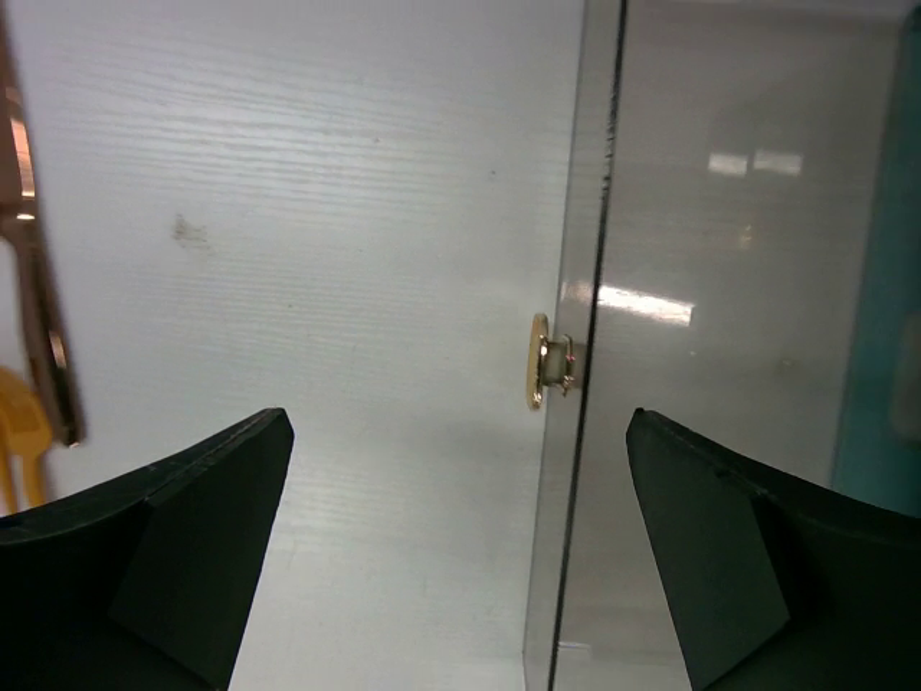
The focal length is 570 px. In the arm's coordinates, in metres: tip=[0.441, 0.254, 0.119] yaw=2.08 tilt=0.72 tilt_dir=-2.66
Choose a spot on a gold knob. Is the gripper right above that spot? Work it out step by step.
Gold knob: pixel (538, 363)
Spot straight below the gripper: (453, 353)
Offset right in the picture ≈ 0.040 m
Offset up in the picture ≈ -0.005 m
Picture right, in the arm's axes = (cos(yaw), sin(yaw)) = (cos(2.08), sin(2.08)) = (-0.487, 0.873)
Picture up, in the arm's axes = (-sin(yaw), cos(yaw)) = (-0.873, -0.487)
Move = offset right * picture right + offset up * picture up = 0.040 * (-0.487, 0.873) + (-0.005) * (-0.873, -0.487) = (-0.015, 0.037) m
Goal = tip + move = (0.441, 0.254) + (-0.015, 0.037) = (0.426, 0.291) m
Distance to move = sqrt((-0.015)^2 + 0.037^2) = 0.040 m
Lined up (within 0.02 m)? 0.040 >= 0.02, so no
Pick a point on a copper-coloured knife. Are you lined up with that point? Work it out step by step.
Copper-coloured knife: pixel (36, 288)
Spot straight below the gripper: (453, 353)
Offset right in the picture ≈ -0.190 m
Offset up in the picture ≈ 0.031 m
Picture right, in the arm's axes = (cos(yaw), sin(yaw)) = (cos(2.08), sin(2.08)) = (-0.487, 0.873)
Picture up, in the arm's axes = (-sin(yaw), cos(yaw)) = (-0.873, -0.487)
Move = offset right * picture right + offset up * picture up = -0.190 * (-0.487, 0.873) + 0.031 * (-0.873, -0.487) = (0.065, -0.181) m
Goal = tip + move = (0.441, 0.254) + (0.065, -0.181) = (0.506, 0.073) m
Distance to move = sqrt(0.065^2 + (-0.181)^2) = 0.192 m
Lined up (within 0.02 m)? 0.192 >= 0.02, so no
